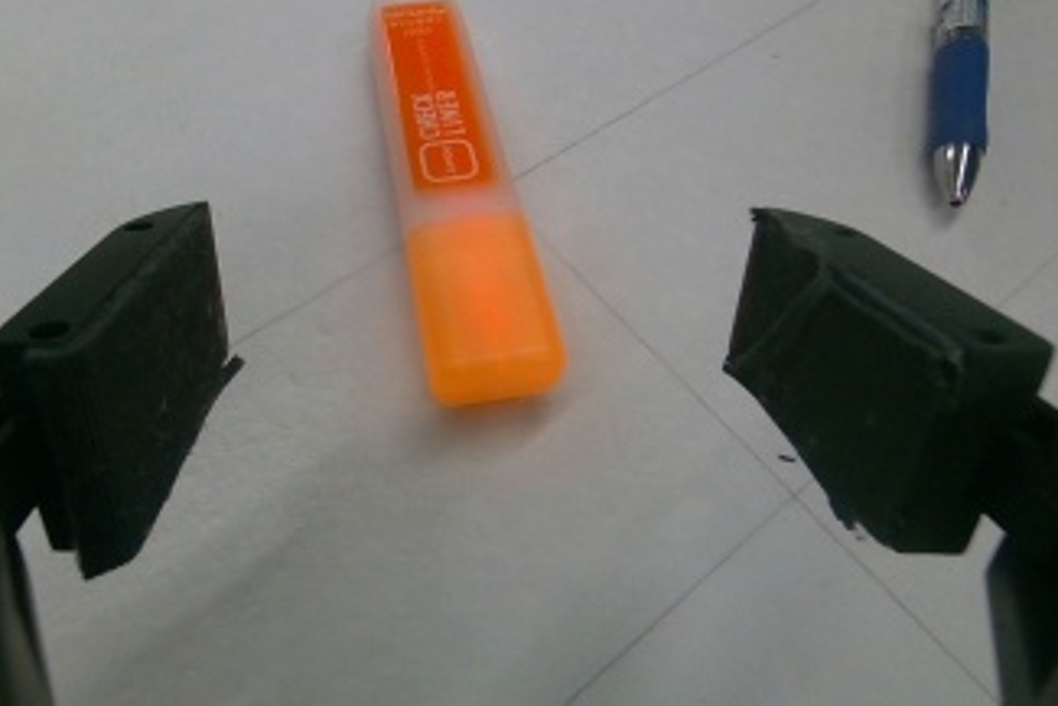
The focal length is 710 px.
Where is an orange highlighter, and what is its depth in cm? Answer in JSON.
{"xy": [483, 307], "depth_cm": 13.5}
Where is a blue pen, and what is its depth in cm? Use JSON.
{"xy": [948, 144], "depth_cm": 17.0}
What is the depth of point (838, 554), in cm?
13.0
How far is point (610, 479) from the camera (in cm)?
13.7
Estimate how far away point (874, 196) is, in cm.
17.2
